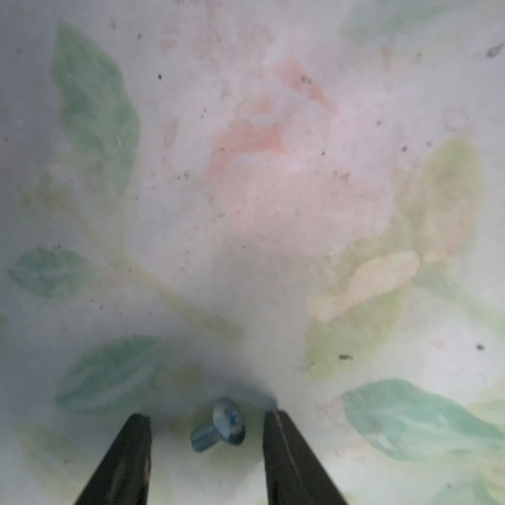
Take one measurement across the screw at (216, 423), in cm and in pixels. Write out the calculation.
Real span ≈ 1.3 cm
Opposite edges: (198, 427), (243, 418)
Span in pixels = √((243 − 198)² + (427 − 418)²) = 46 px
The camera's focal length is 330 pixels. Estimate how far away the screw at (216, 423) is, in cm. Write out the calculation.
Depth = focal length × real span / span in pixels = 330 × 1.3 / 46 = 9.3 cm
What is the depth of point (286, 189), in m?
0.082
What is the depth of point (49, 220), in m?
0.085
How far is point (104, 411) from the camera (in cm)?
9.7
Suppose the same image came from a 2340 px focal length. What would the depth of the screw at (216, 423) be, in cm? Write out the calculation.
Depth = focal length × real span / span in pixels = 2340 × 1.3 / 46 = 66.1 cm
